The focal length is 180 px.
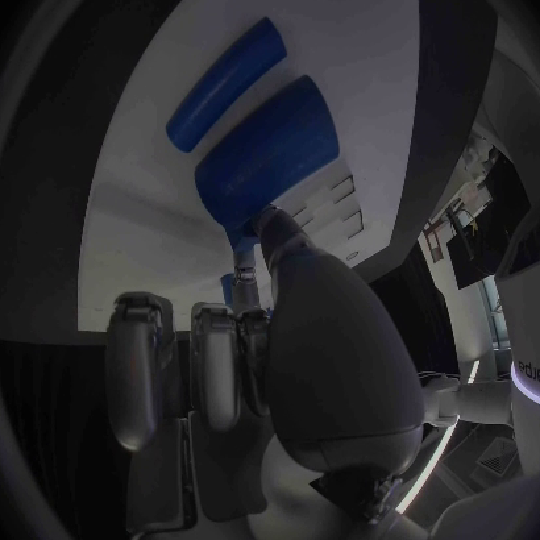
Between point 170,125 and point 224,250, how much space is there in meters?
0.090

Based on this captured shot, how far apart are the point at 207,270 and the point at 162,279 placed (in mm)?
39

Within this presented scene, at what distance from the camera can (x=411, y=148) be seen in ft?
0.379

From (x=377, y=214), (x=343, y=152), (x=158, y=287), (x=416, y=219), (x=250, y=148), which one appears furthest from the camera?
(x=416, y=219)

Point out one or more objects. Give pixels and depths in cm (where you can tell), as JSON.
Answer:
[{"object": "thick blue cylinder", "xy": [266, 156]}, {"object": "thinner blue cylinder", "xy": [224, 86]}, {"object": "white task board", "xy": [138, 208], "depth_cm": 8.4}]

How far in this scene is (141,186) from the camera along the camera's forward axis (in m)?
0.079

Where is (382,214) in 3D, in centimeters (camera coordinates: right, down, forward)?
(14.5, -6.1, 19.8)

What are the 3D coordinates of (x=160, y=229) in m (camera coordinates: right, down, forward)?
(-0.066, -0.020, 0.095)

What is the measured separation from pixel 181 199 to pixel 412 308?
5.541ft

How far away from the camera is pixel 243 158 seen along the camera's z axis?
0.074 metres

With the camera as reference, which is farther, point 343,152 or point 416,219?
point 416,219

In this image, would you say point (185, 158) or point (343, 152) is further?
point (343, 152)

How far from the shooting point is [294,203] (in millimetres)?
125

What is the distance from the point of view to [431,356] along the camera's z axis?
3.462 ft

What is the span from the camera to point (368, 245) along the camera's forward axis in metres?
0.267

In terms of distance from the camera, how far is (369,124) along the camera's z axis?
0.304ft

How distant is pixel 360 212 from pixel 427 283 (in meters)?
1.791

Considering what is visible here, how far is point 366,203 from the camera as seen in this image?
0.548 ft
